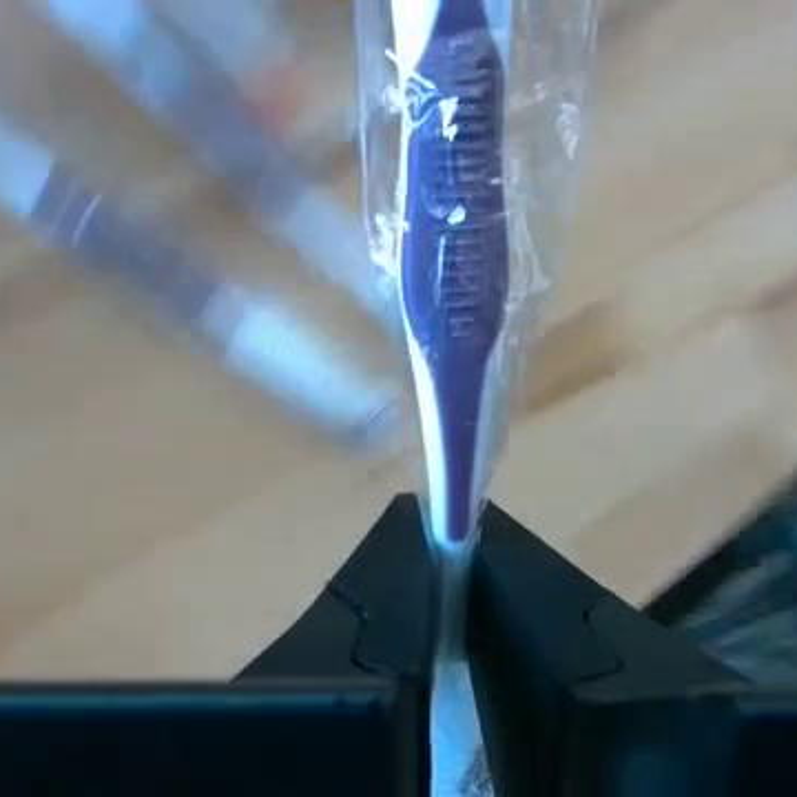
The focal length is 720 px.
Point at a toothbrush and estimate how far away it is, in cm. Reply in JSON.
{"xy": [173, 80], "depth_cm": 18.7}
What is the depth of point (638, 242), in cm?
26.9
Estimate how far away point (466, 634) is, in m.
0.085
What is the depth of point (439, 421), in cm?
8.7
